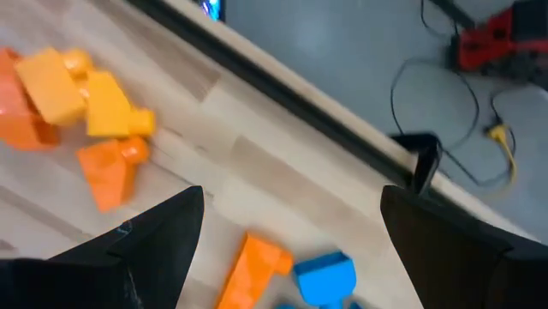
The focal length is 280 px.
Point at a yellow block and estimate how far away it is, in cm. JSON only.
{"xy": [48, 81], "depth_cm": 25.9}
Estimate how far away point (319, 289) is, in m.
0.296
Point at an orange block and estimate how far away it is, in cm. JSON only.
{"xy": [109, 159], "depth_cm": 26.5}
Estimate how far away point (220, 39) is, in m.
0.308
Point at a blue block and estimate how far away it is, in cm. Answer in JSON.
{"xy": [324, 274], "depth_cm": 29.7}
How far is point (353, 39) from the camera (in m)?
1.249
